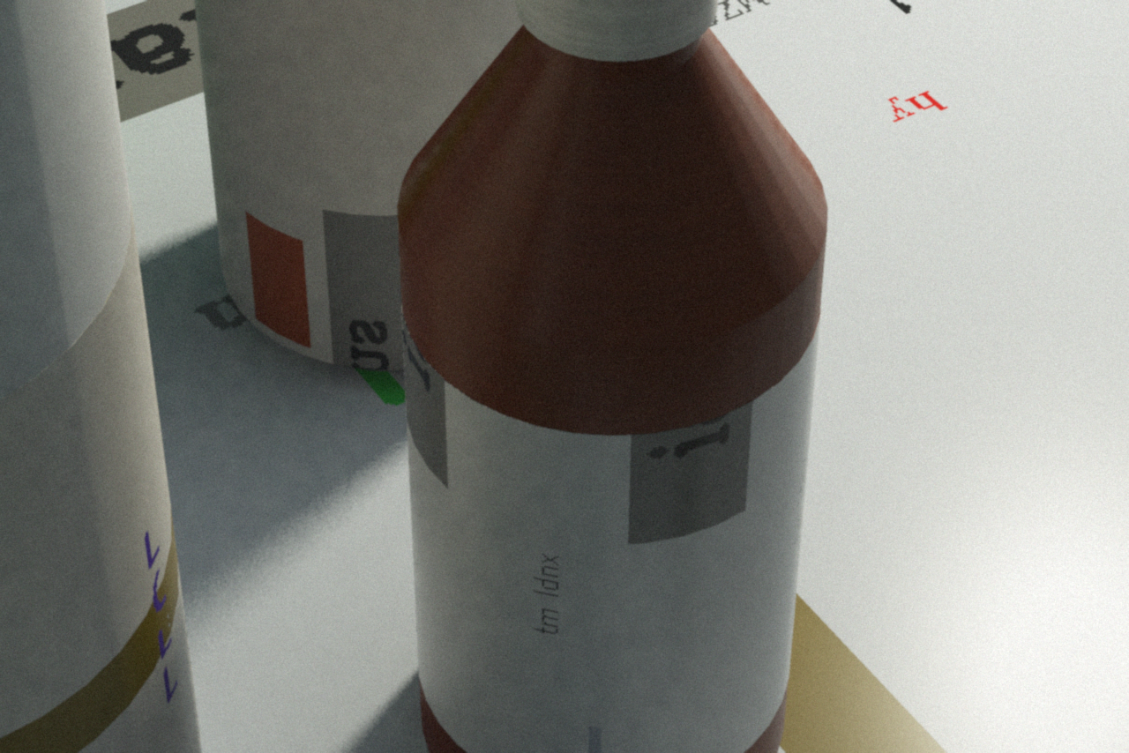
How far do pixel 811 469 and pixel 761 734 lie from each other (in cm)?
8.4

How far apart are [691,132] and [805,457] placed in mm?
76

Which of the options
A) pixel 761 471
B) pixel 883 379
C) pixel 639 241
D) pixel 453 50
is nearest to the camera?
pixel 639 241

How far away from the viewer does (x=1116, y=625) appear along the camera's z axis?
1.791ft

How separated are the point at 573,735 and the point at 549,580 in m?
0.038

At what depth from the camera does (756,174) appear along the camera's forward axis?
16.90 inches

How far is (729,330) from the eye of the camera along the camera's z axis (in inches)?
16.82

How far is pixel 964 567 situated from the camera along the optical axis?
0.557 metres

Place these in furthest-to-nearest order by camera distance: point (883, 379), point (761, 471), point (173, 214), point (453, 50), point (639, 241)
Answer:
point (173, 214) > point (883, 379) > point (453, 50) > point (761, 471) > point (639, 241)

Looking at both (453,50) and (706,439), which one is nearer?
(706,439)

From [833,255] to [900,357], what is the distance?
3.5cm

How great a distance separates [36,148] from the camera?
35.0 centimetres

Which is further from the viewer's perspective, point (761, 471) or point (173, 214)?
point (173, 214)

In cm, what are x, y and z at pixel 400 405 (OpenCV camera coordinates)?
(-3.4, 0.6, 58.9)

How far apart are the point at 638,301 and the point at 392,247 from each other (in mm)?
151

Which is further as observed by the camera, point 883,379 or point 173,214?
point 173,214

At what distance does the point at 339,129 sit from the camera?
0.546 m

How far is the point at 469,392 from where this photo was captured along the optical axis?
0.441 meters

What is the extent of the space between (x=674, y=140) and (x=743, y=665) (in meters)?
0.108

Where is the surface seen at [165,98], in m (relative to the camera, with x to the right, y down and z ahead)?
(-0.093, -0.065, 0.664)

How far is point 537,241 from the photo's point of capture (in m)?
0.423

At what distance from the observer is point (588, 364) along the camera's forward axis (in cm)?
42.6

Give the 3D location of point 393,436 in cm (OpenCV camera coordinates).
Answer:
(-3.5, 1.2, 58.3)
